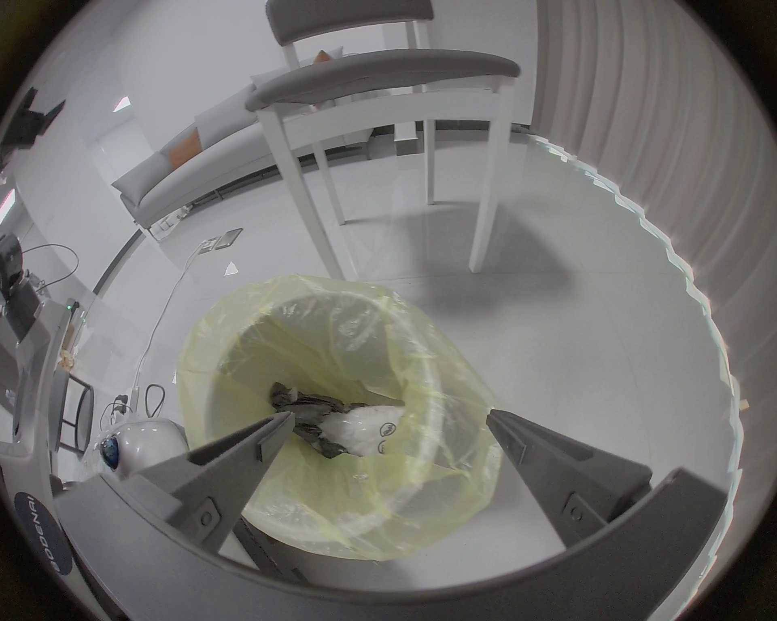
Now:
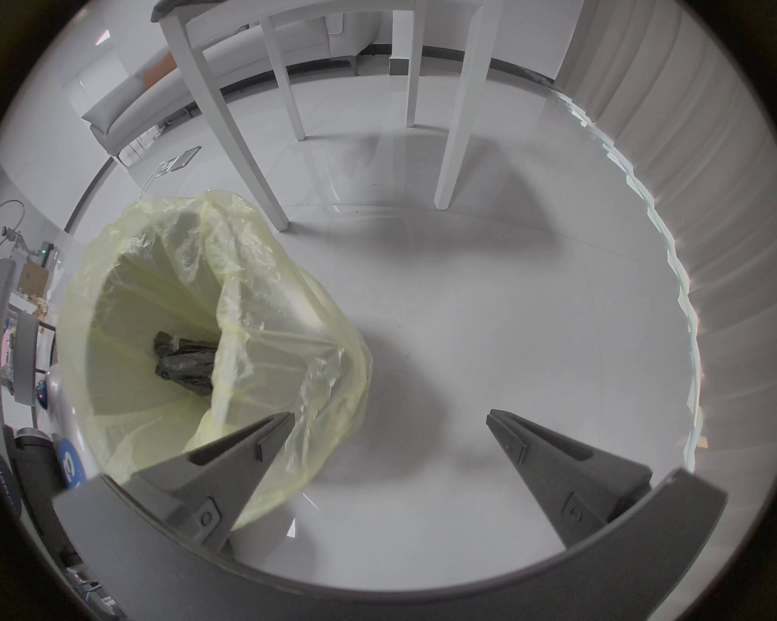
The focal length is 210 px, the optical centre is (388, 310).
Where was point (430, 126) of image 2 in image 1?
[447, 201]
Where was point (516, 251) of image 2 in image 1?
[540, 294]
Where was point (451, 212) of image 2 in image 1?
[483, 272]
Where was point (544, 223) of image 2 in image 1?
[556, 266]
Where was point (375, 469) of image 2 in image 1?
hidden
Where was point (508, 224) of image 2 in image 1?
[529, 274]
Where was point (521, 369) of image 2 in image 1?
[567, 387]
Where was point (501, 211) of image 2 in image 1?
[521, 264]
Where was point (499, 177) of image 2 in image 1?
[512, 235]
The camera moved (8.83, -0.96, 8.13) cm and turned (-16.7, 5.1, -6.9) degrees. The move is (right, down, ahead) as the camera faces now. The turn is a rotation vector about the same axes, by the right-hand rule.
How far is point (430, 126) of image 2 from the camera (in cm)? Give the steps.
Same point in image 1: (447, 201)
Lens distortion: too large to triangulate
Estimated depth ~ 51.2 cm
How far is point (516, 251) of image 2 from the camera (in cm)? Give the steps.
Same point in image 1: (540, 294)
Lens distortion: too large to triangulate
Estimated depth ~ 37.1 cm
